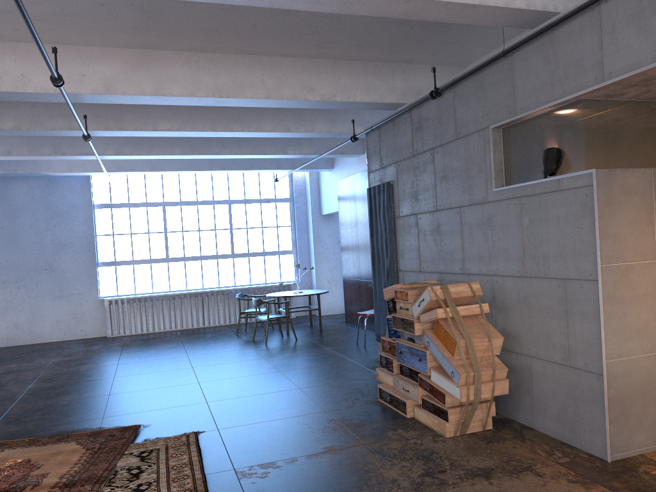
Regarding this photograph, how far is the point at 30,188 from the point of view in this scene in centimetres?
1230

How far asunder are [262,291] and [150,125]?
6486mm

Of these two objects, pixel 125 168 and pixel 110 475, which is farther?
pixel 125 168

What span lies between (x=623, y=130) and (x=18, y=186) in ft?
39.9

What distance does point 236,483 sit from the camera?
13.7 ft

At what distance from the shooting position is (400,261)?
24.2 feet

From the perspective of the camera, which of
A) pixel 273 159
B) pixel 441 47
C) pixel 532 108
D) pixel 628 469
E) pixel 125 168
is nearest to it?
pixel 628 469

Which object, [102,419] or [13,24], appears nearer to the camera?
[13,24]

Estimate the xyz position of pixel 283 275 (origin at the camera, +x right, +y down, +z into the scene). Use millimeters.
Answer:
(-1733, 423, 14319)

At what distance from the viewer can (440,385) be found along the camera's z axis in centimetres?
498

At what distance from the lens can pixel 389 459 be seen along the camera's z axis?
4.46 meters

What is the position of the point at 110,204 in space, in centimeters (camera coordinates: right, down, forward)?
(-552, -124, 1294)

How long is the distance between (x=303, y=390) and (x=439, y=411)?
2279mm

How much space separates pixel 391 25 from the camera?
592 centimetres

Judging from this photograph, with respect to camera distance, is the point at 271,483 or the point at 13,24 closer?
the point at 271,483

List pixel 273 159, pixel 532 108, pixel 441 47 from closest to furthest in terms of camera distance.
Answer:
pixel 532 108, pixel 441 47, pixel 273 159

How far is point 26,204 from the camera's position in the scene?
12.3 meters

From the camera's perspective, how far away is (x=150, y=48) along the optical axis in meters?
6.14

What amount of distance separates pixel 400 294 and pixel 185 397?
3.09m

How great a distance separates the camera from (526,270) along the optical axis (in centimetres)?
492

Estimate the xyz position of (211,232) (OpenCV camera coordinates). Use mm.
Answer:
(-3412, -618, 13717)

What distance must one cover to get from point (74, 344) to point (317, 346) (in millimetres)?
5637

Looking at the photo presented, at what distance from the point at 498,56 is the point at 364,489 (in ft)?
12.1
